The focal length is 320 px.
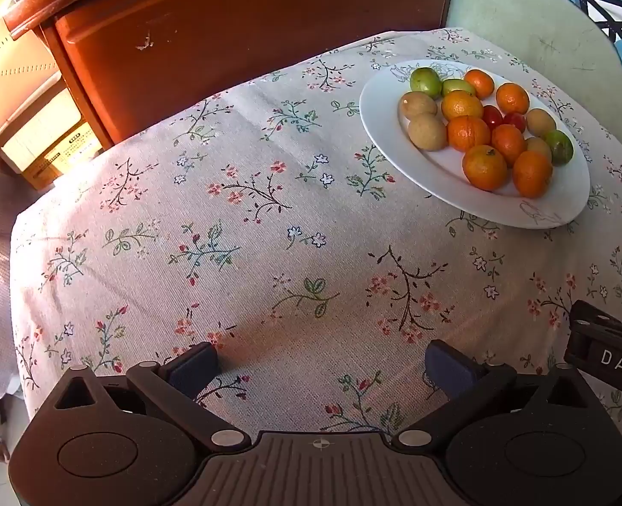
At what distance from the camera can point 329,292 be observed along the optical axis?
167 mm

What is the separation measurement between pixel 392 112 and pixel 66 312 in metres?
0.27

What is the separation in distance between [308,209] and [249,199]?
0.125ft

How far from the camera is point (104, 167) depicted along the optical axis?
0.23m

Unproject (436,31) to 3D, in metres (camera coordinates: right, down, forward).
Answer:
(0.157, -0.288, 0.317)

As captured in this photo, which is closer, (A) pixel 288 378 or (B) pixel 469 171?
(A) pixel 288 378

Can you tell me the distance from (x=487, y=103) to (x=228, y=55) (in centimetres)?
24.1

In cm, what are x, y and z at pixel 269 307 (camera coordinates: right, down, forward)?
(-2.2, 2.8, 16.3)

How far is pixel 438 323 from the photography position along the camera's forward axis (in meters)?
0.15

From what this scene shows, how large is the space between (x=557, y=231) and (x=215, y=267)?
23.0 cm

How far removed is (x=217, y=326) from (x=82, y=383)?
0.09m

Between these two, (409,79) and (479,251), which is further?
(409,79)

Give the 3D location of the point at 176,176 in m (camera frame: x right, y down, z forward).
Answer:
(-0.097, -0.056, 0.213)

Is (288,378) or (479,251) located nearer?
(288,378)

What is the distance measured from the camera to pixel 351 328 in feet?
0.51

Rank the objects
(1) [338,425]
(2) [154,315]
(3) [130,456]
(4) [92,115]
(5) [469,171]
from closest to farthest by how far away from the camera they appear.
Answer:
1. (3) [130,456]
2. (1) [338,425]
3. (2) [154,315]
4. (5) [469,171]
5. (4) [92,115]

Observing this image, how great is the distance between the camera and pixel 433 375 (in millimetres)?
125

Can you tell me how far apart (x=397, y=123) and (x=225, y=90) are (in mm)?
159

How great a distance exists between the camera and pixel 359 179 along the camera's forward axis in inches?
8.06

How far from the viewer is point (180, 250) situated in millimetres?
182

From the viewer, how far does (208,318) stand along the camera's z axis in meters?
0.16

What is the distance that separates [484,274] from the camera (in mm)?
167

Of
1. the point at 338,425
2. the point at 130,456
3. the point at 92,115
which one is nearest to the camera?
the point at 130,456
